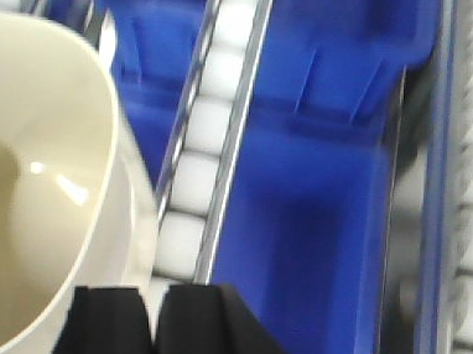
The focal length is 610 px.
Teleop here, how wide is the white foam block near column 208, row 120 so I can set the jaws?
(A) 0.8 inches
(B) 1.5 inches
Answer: (A)
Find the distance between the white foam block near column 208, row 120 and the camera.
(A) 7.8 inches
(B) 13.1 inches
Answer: (B)
